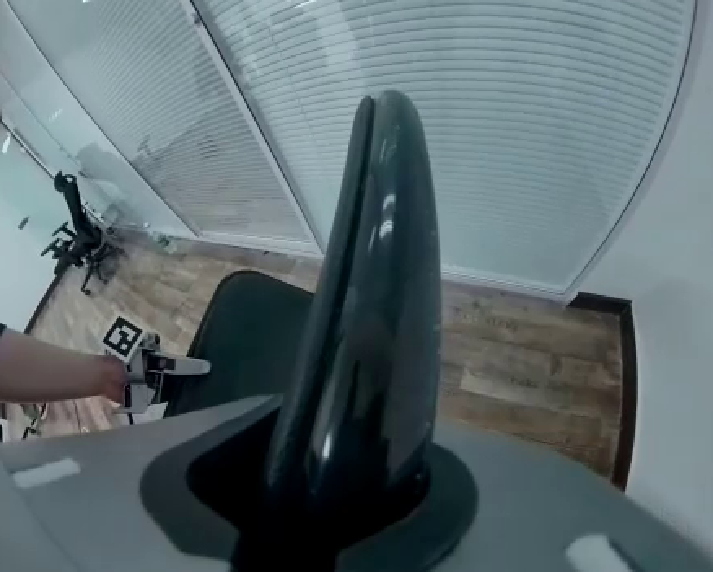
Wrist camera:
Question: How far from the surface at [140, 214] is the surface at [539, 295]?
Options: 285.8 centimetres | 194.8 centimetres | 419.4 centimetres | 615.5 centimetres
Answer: 285.8 centimetres

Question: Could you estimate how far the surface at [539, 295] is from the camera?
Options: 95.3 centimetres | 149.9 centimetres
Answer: 95.3 centimetres

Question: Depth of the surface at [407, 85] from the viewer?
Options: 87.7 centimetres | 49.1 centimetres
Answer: 49.1 centimetres

